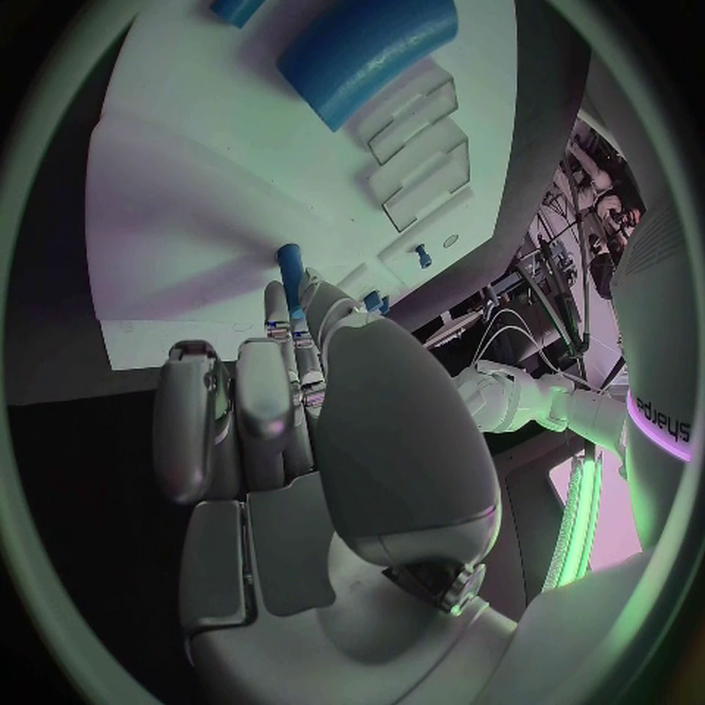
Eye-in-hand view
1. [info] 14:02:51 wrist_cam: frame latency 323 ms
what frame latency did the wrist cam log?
323 ms
2. Can you tell how far the small blue peg located at (288, 263) is from the camera?
12 centimeters
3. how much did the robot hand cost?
i can't tell its price from a photo.
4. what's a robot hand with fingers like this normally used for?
it's normally used for gripping and handling objects.
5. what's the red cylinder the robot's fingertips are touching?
it's blue, not red
